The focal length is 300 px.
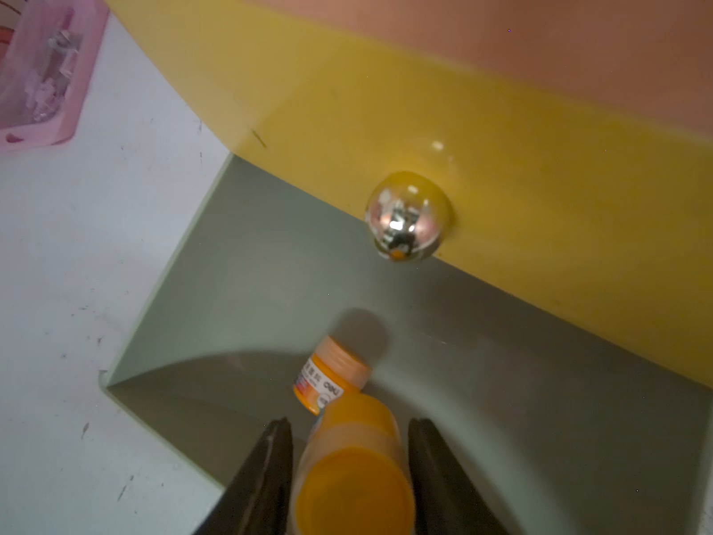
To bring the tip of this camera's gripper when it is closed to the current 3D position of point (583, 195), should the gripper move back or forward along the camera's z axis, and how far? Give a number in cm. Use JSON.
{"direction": "back", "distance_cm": 4.3}

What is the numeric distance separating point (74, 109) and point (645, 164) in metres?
0.476

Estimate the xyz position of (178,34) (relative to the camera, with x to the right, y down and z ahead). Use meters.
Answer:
(-0.047, -0.057, 0.078)

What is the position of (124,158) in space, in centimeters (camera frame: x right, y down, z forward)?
(-23.3, -10.2, 29.8)

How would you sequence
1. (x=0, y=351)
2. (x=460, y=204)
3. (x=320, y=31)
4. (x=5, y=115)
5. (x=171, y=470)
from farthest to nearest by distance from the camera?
(x=5, y=115), (x=0, y=351), (x=171, y=470), (x=460, y=204), (x=320, y=31)

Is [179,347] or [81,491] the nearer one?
[179,347]

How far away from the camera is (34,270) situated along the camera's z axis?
0.285 metres

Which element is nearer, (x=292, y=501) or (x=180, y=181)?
(x=292, y=501)

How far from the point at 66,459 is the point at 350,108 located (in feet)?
1.079

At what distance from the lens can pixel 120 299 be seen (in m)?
0.258

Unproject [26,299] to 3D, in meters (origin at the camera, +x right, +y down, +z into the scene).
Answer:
(-0.308, 0.028, 0.278)

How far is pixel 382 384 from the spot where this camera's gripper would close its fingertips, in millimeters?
81

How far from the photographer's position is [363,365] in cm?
16.9

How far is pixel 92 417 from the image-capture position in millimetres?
237

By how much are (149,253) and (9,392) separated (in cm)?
16.2

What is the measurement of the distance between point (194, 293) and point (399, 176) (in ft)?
0.464

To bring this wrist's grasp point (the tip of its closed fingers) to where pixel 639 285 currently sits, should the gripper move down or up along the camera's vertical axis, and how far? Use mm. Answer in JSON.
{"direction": "up", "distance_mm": 47}

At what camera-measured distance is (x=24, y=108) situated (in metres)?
0.328

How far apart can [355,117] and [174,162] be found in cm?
28.4

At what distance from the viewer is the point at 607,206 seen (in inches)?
2.03

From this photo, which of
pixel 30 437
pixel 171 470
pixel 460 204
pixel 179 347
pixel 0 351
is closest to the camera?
pixel 460 204

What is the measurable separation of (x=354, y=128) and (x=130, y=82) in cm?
38.5

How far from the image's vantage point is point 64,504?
22.4cm

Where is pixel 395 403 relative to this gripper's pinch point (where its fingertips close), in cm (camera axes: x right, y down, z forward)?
(2.2, 2.1, 7.5)

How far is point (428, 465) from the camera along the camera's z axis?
7.5cm

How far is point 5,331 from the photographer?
10.78 inches
